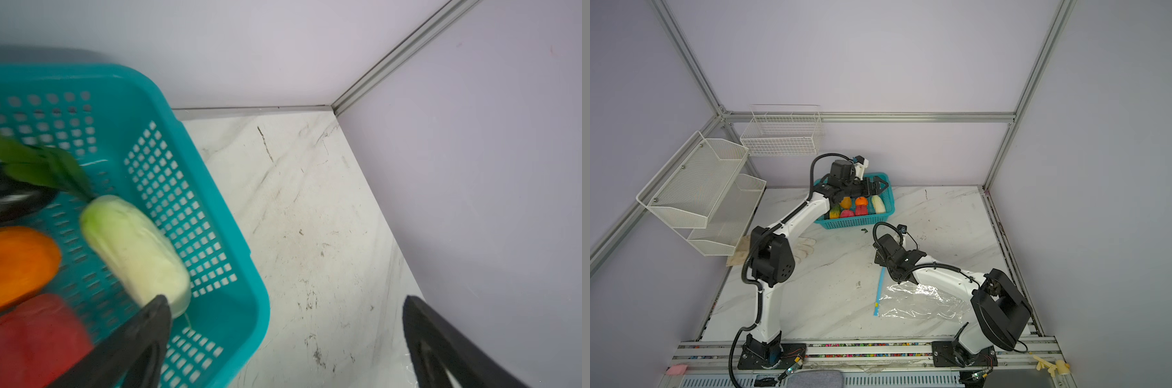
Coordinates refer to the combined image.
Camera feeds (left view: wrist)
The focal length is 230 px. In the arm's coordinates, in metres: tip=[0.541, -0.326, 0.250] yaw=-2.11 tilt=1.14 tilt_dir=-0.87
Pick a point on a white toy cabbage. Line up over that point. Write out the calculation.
White toy cabbage: at (136, 250)
Going straight down, the gripper lands at: (164, 329)
Gap right in the picture ≈ -0.051 m
Gap up in the picture ≈ 0.057 m
Picture right, in the arm's axes = (cos(yaw), sin(yaw)) = (cos(-2.11), sin(-2.11)) = (-0.513, -0.858)
Picture up, in the arm's axes = (-sin(yaw), cos(yaw)) = (0.858, -0.513)
Move = gap right × picture right + gap up × picture up = -0.051 × (-0.513, -0.858) + 0.057 × (0.858, -0.513) = (0.075, 0.015) m
Target = tip + move = (0.541, -0.326) + (0.075, 0.015) = (0.616, -0.311) m
Length of the move = √(0.075² + 0.015²) = 0.076 m
Lined up to begin with (within 0.02 m)? 0.076 ≥ 0.02, so no
